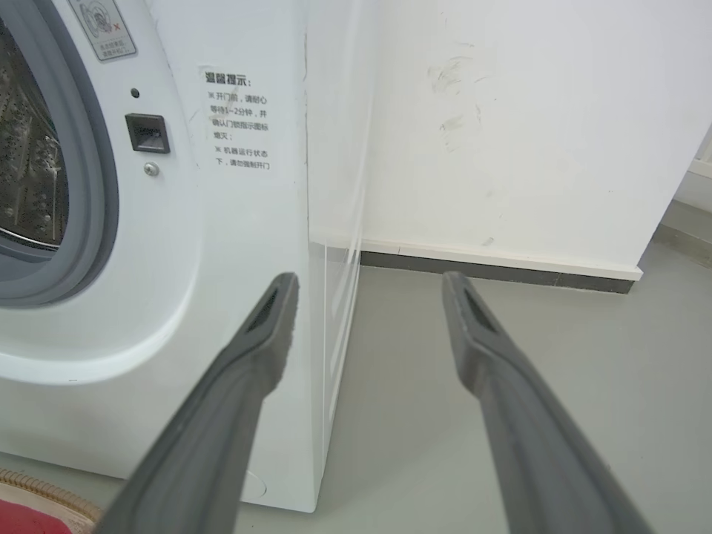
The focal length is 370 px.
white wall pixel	(522, 112)
